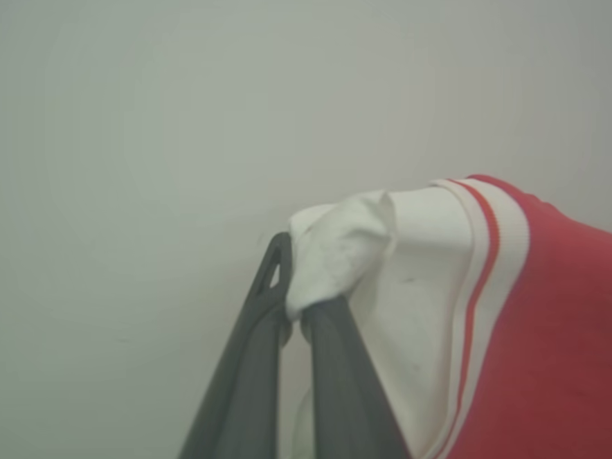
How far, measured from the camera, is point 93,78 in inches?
9.22

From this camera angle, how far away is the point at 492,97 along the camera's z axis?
0.863 ft

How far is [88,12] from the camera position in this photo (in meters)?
0.226

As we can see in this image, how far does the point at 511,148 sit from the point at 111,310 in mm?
352

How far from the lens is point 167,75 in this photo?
23.8 cm

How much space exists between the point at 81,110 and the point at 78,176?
1.88 inches

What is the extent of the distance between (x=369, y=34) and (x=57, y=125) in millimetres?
239

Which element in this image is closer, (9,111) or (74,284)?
(9,111)

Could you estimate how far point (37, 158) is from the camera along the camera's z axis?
0.796ft

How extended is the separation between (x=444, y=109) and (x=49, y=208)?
1.030 feet

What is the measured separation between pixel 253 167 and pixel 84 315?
0.586 ft

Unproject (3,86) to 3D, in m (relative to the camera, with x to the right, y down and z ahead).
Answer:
(-0.215, -0.102, 0.230)

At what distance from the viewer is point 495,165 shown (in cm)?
27.3

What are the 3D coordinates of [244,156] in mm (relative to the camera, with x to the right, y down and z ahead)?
(-47, -55, 254)

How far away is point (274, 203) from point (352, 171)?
0.214ft

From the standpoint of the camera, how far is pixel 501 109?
0.870 ft

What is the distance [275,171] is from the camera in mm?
258

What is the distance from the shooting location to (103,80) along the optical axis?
9.25 inches

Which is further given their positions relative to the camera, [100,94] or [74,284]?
[74,284]

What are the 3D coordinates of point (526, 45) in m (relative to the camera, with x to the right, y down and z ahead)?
(0.178, -0.149, 0.259)
